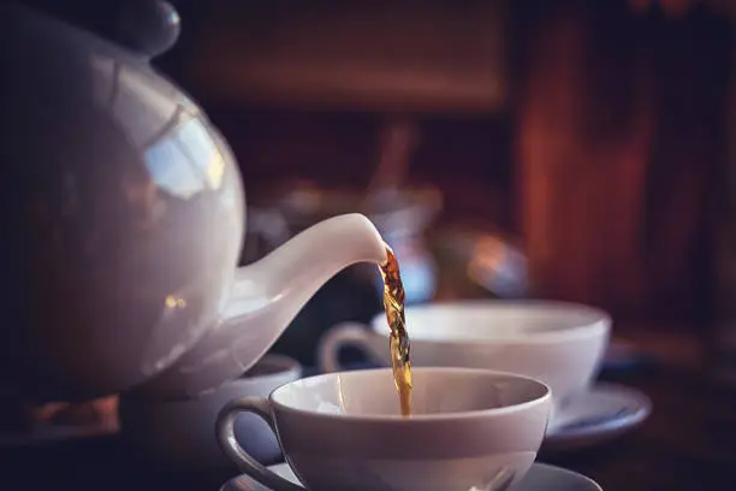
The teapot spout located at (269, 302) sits 0.49 meters from the camera.
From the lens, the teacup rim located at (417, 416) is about 0.42 meters away.
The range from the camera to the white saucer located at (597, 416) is 0.57 meters.
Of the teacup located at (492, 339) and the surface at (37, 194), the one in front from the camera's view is the surface at (37, 194).
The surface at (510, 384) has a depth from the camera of 0.47 meters.
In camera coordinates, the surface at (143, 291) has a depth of 0.44 meters.
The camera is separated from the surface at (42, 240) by 0.43 meters.
